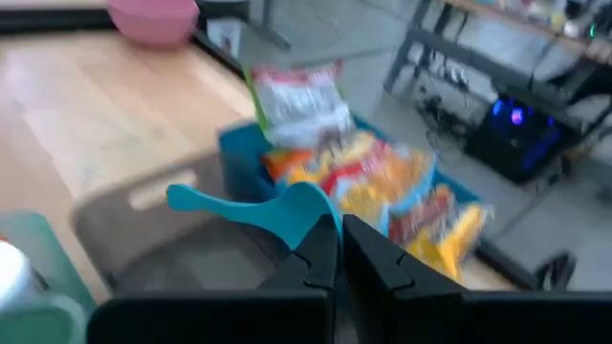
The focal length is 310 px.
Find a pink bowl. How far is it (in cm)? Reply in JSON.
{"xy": [156, 22], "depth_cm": 50.8}
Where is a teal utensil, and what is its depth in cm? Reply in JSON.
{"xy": [288, 215], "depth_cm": 13.8}
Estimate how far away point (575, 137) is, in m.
1.911
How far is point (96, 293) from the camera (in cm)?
24.3
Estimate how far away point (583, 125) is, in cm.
202.1
